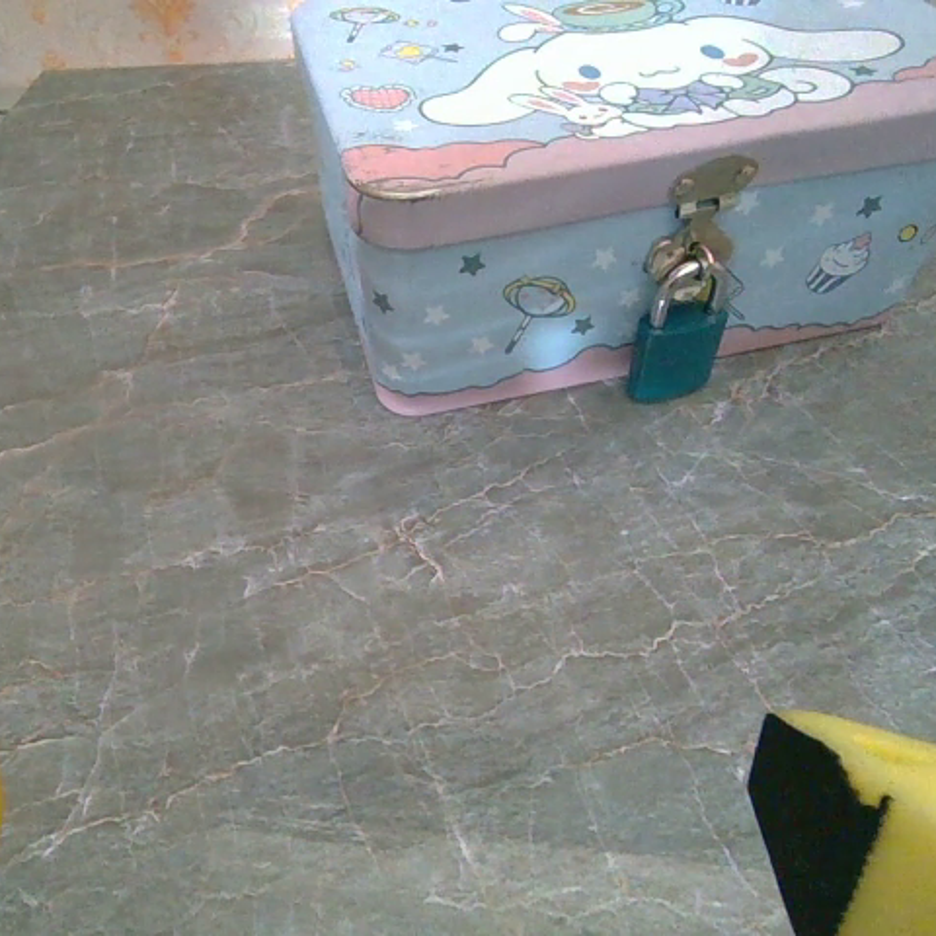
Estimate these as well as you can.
Q1. how much do we translate the arm in the plane at right angles to the fingers to target the lid seen at (529,147)
Measure in m.
A1. right 0.036 m; up 0.062 m

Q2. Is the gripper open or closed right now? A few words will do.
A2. It looks open

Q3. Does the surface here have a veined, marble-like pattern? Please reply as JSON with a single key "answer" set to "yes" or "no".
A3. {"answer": "yes"}

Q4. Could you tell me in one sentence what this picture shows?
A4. A light blue and pink cartoon-decorated box with a teal padlock on its latch sits on a grey veined, marble-like surface, with a yellow and black gripper finger at the lower right.

